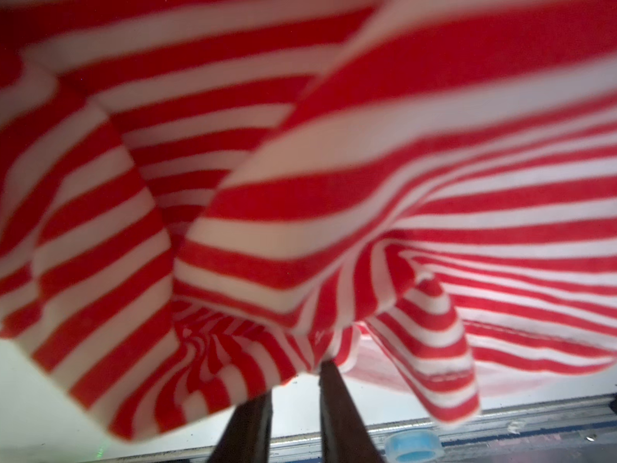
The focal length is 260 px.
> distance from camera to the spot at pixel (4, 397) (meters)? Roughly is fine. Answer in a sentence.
Along the camera's viewing axis, the spot at pixel (4, 397) is 0.16 m out.
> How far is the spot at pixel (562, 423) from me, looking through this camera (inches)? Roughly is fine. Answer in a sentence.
The spot at pixel (562, 423) is at a depth of 10 in.
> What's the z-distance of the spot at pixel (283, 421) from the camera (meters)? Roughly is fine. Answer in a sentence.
The depth of the spot at pixel (283, 421) is 0.21 m.
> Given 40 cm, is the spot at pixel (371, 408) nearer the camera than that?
yes
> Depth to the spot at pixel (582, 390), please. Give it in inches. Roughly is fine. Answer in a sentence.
Seen from the camera, the spot at pixel (582, 390) lies at a depth of 8 in.
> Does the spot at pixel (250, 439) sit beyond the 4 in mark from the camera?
no
